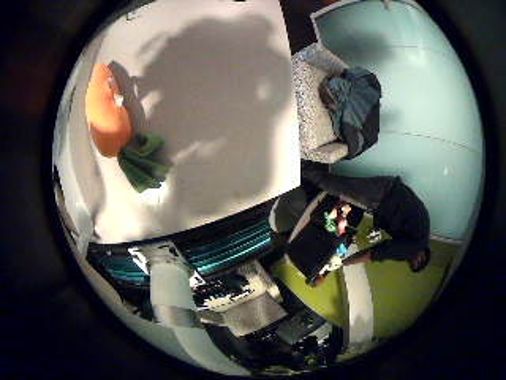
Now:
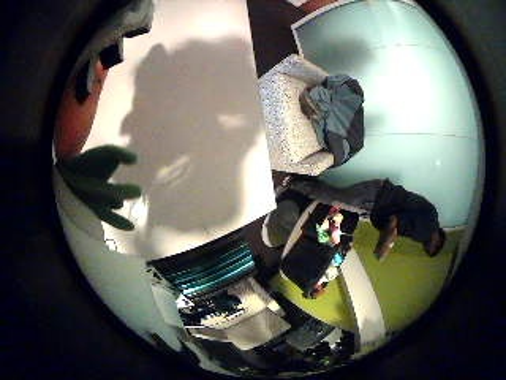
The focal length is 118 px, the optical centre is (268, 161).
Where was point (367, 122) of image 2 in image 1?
[382, 118]
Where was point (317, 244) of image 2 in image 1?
[323, 232]
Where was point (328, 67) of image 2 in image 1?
[347, 59]
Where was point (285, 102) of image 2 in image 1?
[305, 89]
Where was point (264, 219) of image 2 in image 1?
[276, 203]
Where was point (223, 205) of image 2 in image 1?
[254, 177]
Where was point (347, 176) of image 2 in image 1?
[356, 170]
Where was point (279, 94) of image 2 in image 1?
[299, 80]
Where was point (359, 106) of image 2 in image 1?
[376, 101]
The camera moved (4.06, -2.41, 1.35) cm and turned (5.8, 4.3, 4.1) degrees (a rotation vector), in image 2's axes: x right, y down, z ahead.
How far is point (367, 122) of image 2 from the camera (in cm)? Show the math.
Same point in image 1: (382, 118)
Lens distortion: too large to triangulate
Depth by eye ≈ 128.2 cm
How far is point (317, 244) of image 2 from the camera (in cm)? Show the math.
Same point in image 1: (323, 232)
Lens distortion: too large to triangulate
Depth by eye ≈ 67.1 cm
